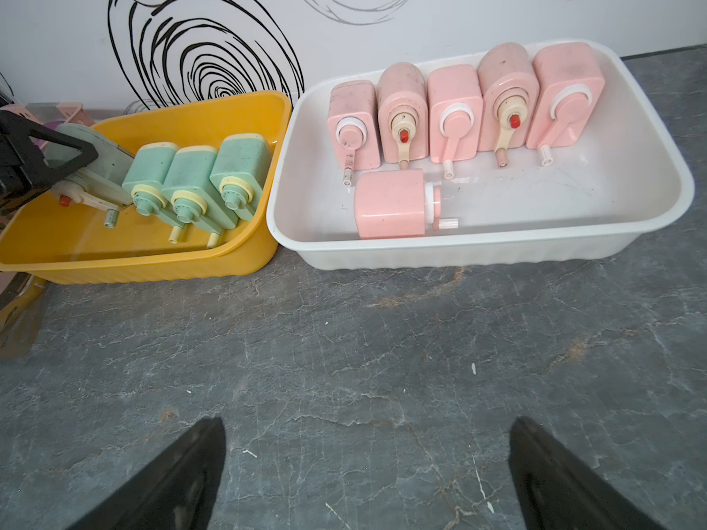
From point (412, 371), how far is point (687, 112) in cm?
41.8

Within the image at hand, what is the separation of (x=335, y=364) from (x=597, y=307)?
239 millimetres

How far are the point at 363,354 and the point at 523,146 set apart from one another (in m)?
0.29

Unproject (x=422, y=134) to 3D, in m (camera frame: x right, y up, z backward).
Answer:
(0.080, 0.141, -0.341)

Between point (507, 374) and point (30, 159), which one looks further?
point (30, 159)

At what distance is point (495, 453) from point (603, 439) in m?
0.08

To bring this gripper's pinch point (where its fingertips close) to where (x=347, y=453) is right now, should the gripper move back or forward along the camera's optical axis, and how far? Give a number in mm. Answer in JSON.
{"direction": "forward", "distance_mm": 150}

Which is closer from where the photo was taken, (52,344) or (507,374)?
(507,374)

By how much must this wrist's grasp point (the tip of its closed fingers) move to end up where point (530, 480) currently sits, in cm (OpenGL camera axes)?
(4.6, -0.7, 1.2)

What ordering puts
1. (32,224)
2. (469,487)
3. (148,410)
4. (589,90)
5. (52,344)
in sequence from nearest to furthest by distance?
1. (469,487)
2. (589,90)
3. (148,410)
4. (52,344)
5. (32,224)

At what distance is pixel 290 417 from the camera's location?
0.27m

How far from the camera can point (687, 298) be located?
0.24m

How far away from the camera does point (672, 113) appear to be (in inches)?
12.82

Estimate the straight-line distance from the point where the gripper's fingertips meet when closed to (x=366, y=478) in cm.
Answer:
17.6

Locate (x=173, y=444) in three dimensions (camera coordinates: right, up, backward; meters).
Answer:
(-0.048, -0.045, -0.081)

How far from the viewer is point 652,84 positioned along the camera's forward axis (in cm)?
35.2

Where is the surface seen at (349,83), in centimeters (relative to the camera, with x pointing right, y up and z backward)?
(-0.4, 20.1, -35.3)

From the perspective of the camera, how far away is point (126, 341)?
13.83 inches

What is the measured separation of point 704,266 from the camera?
0.25 metres

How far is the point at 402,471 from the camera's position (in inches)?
9.10

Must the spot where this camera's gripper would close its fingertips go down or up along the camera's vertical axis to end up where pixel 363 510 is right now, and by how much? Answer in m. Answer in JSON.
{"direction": "down", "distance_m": 0.123}

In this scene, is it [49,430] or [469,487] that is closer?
[469,487]

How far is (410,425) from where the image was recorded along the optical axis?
0.24 meters

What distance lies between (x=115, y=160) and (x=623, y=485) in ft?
1.87

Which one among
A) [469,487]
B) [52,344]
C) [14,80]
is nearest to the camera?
[469,487]

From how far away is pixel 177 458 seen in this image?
77 millimetres

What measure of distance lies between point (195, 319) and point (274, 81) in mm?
392
